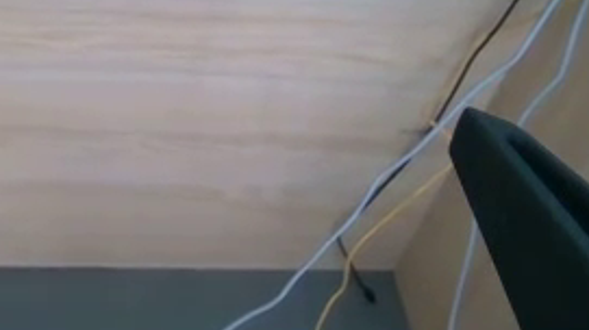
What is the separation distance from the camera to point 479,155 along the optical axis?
0.457 ft

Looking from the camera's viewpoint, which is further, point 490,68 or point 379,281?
point 379,281

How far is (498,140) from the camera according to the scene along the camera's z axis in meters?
0.135

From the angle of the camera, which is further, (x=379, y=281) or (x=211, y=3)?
(x=379, y=281)

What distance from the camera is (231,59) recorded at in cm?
90.1

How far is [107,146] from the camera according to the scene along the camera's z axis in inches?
37.72

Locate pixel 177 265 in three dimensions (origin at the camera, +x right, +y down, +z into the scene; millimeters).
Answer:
(-190, 168, 1183)

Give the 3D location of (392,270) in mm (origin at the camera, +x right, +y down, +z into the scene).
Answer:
(153, 177, 1277)

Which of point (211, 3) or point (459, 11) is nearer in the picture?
point (211, 3)

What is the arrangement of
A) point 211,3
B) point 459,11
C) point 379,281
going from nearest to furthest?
point 211,3 < point 459,11 < point 379,281

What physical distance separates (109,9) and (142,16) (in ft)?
0.127

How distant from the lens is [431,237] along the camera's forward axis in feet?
3.843

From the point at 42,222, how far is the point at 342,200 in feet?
1.473

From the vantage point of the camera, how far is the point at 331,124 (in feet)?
3.352

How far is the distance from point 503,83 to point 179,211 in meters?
0.467

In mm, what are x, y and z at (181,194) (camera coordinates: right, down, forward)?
(-164, 46, 1062)

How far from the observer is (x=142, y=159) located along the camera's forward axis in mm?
990

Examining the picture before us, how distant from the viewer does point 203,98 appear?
936mm

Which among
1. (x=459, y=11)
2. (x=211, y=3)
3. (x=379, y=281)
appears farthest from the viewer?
(x=379, y=281)

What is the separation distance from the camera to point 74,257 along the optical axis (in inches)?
43.96

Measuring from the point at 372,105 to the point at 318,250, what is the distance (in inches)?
12.09

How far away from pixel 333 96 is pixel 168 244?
0.359 meters

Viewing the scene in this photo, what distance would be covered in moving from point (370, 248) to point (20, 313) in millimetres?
560
